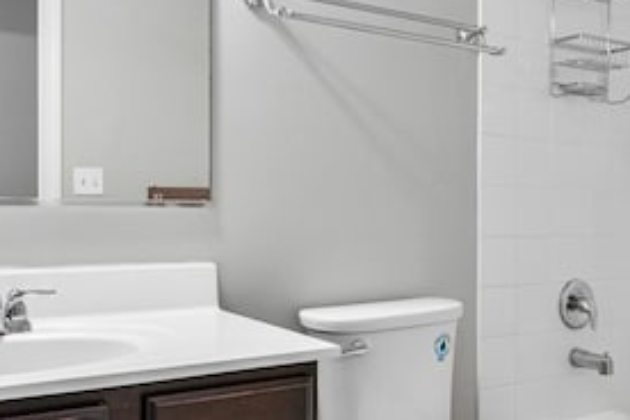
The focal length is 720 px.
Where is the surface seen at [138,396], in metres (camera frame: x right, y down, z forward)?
(-0.24, 0.26, 1.02)

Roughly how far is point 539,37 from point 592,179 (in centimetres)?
50

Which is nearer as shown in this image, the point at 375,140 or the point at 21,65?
the point at 21,65

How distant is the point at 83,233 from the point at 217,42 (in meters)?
0.52

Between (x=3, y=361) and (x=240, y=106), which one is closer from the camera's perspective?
(x=3, y=361)

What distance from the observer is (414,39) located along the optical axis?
1.95 metres

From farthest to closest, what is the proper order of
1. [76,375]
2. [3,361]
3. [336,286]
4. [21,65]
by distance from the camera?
1. [336,286]
2. [21,65]
3. [3,361]
4. [76,375]

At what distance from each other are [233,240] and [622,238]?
56.7 inches

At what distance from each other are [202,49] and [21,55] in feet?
1.22

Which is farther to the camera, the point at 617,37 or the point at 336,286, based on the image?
the point at 617,37

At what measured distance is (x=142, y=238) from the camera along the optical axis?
1591mm

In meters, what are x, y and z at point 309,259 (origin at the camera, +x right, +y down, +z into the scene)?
(-0.01, 0.12, 1.79)

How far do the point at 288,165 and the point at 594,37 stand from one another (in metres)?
1.17

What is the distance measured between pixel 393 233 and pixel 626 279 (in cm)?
101

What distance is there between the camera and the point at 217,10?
5.49ft

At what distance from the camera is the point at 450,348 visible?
178cm

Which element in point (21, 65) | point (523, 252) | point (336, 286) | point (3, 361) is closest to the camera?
point (3, 361)

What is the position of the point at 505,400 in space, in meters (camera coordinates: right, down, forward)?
(0.58, 0.58, 2.11)

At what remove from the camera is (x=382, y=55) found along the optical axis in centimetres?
191

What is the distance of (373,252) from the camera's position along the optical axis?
1.89 metres

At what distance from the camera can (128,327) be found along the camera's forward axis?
1387mm

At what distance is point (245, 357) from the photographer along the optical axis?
1091 millimetres

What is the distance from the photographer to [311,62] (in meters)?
1.79
